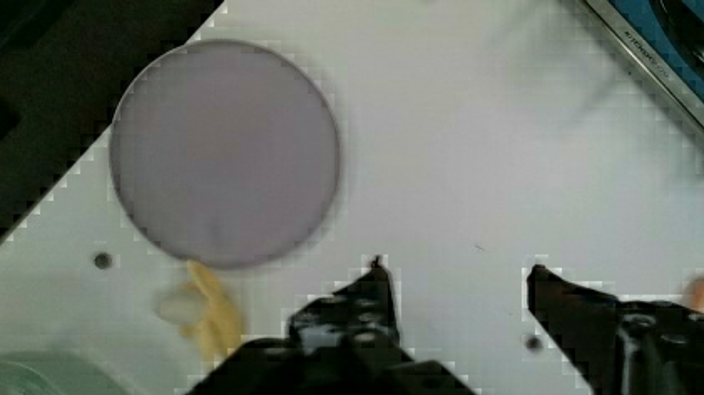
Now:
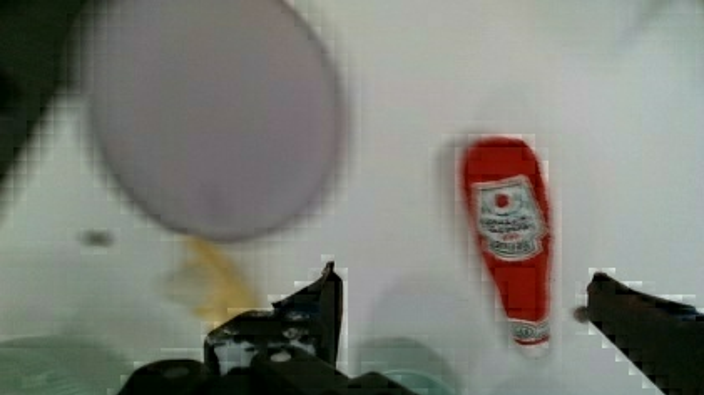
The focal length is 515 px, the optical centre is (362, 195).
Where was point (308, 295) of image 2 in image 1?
on the gripper
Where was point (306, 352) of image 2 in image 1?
on the gripper
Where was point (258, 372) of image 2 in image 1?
on the gripper
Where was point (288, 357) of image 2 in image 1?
on the gripper
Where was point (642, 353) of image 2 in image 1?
on the gripper
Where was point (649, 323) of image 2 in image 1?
on the gripper
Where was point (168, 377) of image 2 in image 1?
on the gripper
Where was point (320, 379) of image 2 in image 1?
on the gripper
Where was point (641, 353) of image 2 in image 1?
on the gripper
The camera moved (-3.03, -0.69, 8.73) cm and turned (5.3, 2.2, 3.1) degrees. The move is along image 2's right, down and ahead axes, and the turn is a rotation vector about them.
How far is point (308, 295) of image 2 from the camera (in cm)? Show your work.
In image 1: it moves with the camera, so can't triangulate
Estimated depth ≈ 13.8 cm
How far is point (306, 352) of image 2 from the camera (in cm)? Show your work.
In image 1: it moves with the camera, so can't triangulate
Estimated depth ≈ 10.5 cm
